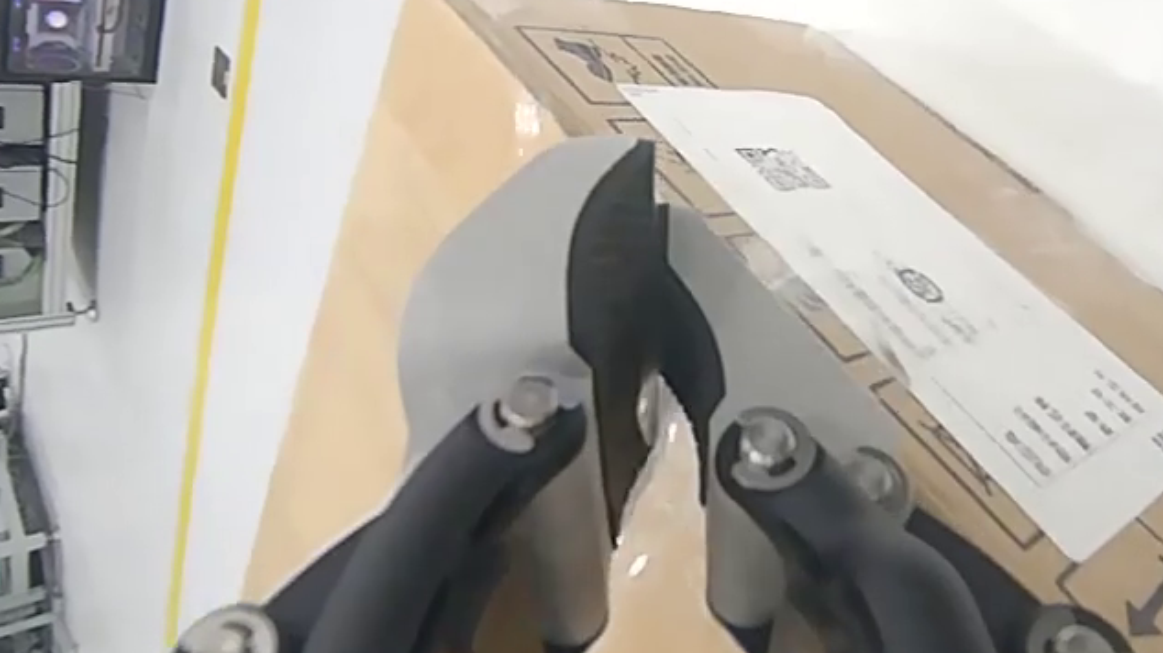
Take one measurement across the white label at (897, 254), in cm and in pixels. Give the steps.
Actual span ≈ 13.0 cm
Endpoints: (735, 92), (1147, 504)
Apparent span = √((1147 - 735)² + (504 - 92)²) = 583 px
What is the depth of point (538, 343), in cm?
10.2
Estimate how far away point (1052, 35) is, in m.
0.27
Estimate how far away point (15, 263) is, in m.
3.12
